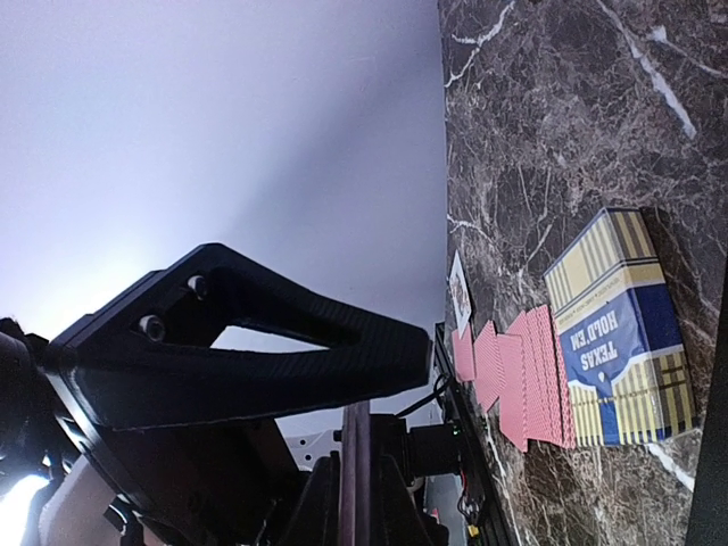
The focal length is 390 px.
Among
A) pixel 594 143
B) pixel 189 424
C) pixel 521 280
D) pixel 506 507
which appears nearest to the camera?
pixel 189 424

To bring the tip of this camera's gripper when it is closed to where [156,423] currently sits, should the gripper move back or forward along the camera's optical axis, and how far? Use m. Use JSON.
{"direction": "back", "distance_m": 0.021}

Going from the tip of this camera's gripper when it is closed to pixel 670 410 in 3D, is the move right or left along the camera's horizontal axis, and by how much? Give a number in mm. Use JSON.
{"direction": "right", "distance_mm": 108}

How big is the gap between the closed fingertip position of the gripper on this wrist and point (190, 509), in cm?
5.5

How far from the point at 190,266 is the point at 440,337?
516 mm

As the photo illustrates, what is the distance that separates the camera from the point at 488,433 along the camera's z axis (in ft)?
1.144

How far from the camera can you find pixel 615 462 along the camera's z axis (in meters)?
0.143

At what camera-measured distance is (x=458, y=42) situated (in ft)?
1.095

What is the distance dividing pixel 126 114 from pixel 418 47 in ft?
1.345

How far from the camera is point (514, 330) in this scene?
0.902 ft

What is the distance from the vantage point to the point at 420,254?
560mm

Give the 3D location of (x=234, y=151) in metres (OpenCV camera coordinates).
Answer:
(-0.161, -0.165, 0.493)

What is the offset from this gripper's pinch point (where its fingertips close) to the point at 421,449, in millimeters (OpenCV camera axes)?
(75, 145, 308)

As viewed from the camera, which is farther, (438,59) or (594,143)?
(438,59)

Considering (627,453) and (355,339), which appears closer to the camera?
(355,339)

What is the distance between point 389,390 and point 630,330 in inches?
3.94

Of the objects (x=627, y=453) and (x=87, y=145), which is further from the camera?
(x=87, y=145)

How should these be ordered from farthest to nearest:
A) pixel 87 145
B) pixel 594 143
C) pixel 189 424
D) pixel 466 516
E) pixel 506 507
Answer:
pixel 87 145
pixel 466 516
pixel 506 507
pixel 594 143
pixel 189 424

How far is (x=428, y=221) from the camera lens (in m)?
0.534

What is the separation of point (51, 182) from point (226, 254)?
2.039ft

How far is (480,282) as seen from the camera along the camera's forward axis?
36.6 centimetres

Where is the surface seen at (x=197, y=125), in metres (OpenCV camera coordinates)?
(-0.213, -0.201, 0.475)

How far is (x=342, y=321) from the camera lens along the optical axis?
9.4cm

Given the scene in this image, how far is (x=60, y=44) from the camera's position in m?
0.407

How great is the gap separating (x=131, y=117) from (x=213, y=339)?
51.2cm

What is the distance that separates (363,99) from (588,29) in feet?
1.161

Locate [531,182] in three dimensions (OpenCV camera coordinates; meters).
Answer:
(0.116, -0.059, 0.232)
